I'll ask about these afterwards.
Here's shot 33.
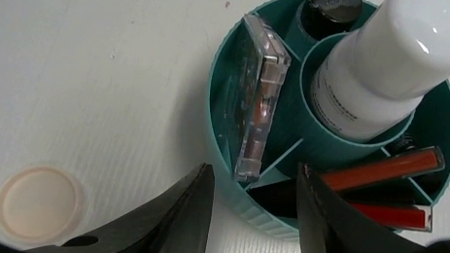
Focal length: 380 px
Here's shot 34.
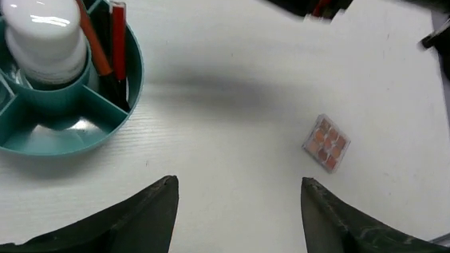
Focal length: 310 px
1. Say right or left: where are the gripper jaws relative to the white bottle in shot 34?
Right.
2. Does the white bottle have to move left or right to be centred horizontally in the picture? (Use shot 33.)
Left.
